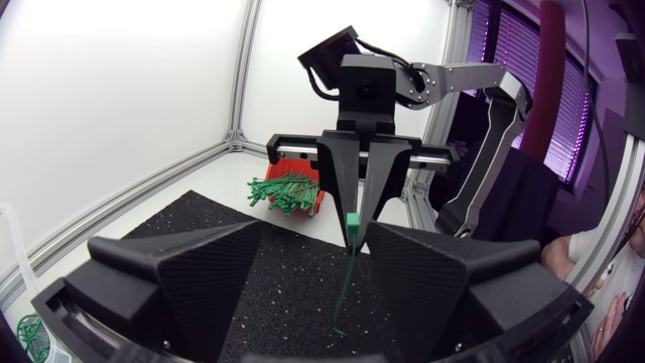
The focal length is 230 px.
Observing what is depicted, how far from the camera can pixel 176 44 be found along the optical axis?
0.474 metres

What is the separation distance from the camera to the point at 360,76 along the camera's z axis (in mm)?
160

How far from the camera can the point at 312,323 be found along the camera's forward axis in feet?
0.947

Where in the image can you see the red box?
[293, 168]

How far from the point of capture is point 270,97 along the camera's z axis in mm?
810

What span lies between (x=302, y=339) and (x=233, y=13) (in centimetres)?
90.3

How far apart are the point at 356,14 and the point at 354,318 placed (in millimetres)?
821

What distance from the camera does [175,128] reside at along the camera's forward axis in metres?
0.584

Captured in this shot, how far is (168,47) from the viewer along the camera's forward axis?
45.1 cm

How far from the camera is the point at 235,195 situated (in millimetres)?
594

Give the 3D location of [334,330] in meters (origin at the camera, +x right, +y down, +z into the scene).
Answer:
(0.032, 0.252, 0.280)

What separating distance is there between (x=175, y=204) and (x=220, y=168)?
9.91 inches

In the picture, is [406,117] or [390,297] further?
[406,117]

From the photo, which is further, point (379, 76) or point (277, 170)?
point (277, 170)

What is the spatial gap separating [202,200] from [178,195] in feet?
0.273

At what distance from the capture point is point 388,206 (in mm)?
692

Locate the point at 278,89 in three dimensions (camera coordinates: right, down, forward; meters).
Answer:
(-0.125, -0.272, 0.792)

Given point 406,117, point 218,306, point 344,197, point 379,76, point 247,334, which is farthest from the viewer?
point 406,117
